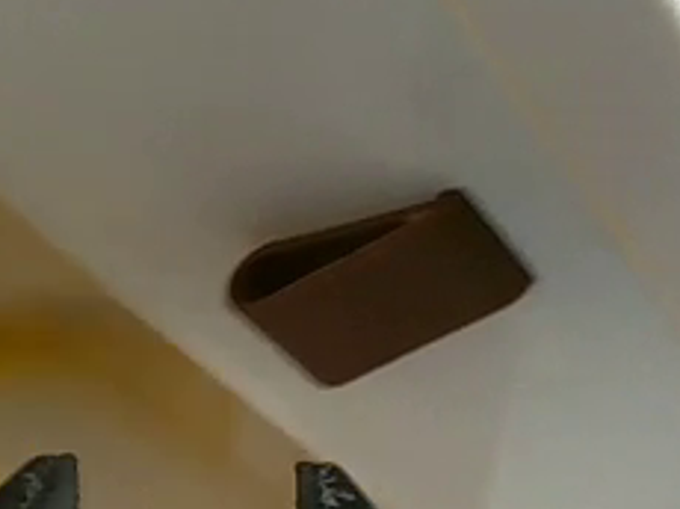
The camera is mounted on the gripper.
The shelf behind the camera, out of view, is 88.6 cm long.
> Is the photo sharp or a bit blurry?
A bit blurry
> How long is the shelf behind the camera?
The shelf is 88.6 cm long.
> Say the depth of the item at pixel <382, 285>. Measure in millimeters.
149 millimetres
> Next: overall length of the item at pixel <382, 285>. Measure in millimeters.
33 millimetres
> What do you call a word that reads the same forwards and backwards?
A word that reads the same both ways is called a palindrome.
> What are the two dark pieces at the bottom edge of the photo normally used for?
Grasping and holding objects
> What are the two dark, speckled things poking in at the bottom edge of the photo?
They are the tips of the gripper's fingers.
